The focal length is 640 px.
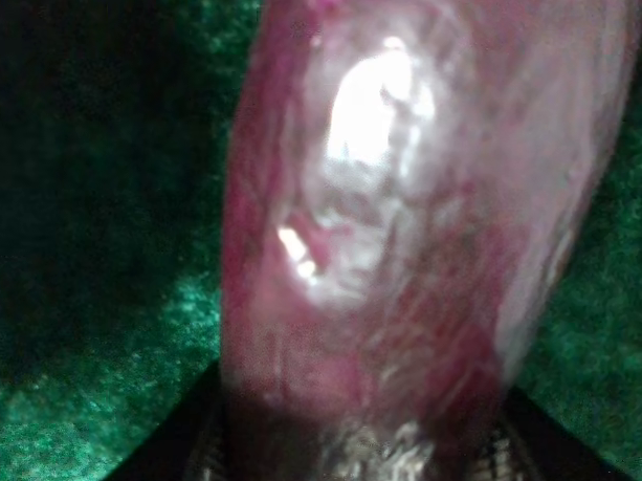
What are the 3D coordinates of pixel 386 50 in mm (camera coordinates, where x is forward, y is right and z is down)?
(64, 7, -19)

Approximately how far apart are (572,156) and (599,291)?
6.2 centimetres

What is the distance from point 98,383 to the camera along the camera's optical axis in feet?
0.407

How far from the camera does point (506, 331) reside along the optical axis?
76mm

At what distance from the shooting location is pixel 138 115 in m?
0.104

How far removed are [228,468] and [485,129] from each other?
2.40 inches

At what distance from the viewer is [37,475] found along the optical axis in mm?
132

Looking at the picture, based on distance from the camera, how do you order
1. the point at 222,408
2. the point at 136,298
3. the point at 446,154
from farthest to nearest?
the point at 136,298 → the point at 222,408 → the point at 446,154

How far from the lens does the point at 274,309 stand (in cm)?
7.7

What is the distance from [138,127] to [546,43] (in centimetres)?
6.6

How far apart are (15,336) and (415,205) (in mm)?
87

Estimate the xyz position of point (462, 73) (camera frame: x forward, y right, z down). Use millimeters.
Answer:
(64, 14, -17)

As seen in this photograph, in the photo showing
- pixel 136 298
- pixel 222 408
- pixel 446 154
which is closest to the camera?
pixel 446 154

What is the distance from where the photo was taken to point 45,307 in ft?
0.384

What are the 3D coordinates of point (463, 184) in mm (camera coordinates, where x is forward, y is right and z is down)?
(67, 15, -6)

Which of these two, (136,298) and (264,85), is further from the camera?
(136,298)

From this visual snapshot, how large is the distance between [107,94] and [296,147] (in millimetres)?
47

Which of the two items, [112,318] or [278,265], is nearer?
[278,265]

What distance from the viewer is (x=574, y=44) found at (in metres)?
0.064

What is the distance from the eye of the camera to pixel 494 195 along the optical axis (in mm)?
68

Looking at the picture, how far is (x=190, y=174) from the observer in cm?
10.8

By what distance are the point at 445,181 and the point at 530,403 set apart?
0.039 meters

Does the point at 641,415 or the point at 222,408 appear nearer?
the point at 222,408
